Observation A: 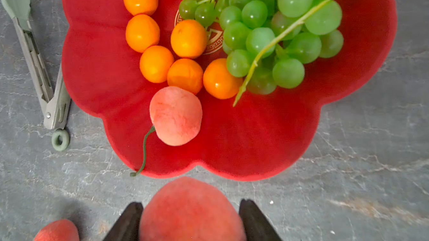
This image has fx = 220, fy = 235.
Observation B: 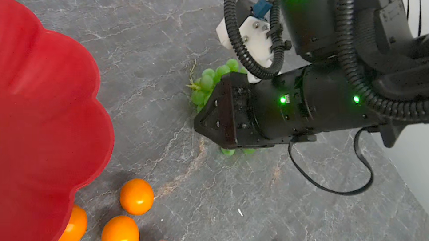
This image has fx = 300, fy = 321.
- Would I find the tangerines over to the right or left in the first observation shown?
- Left
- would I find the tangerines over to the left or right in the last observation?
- Left
